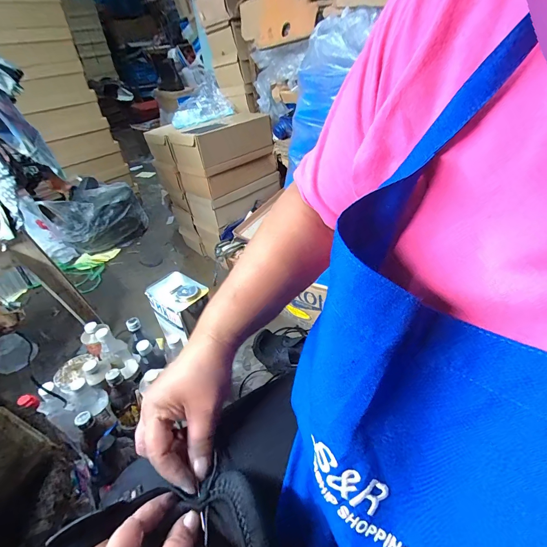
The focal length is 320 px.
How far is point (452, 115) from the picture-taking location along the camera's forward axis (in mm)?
155

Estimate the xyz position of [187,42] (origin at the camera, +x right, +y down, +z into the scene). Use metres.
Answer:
(-0.593, -1.600, 2.189)

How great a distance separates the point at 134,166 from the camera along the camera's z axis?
2.371m

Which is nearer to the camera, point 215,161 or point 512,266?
point 512,266

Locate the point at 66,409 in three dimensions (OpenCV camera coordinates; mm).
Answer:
(-437, 287, 668)

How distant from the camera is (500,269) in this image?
13.9cm

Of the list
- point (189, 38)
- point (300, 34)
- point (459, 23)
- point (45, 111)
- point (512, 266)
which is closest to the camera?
point (512, 266)

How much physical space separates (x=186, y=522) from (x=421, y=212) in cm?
27.7

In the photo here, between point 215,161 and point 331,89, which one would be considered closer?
point 331,89

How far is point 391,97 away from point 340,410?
170 mm

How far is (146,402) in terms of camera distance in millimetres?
273

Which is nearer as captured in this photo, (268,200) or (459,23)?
(459,23)

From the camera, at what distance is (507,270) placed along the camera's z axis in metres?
0.136

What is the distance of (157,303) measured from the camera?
0.813 meters

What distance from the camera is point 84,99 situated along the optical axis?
1.483 m

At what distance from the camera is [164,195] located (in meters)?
1.423

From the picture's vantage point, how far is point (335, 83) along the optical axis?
0.690m

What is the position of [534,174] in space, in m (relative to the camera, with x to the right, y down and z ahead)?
(0.112, -0.043, 0.136)

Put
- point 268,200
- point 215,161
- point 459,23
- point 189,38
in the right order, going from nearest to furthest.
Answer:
point 459,23, point 215,161, point 268,200, point 189,38

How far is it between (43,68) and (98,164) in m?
0.413

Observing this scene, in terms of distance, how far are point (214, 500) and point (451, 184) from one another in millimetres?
283

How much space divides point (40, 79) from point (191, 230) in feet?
2.967

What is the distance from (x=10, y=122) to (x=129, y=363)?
622 mm
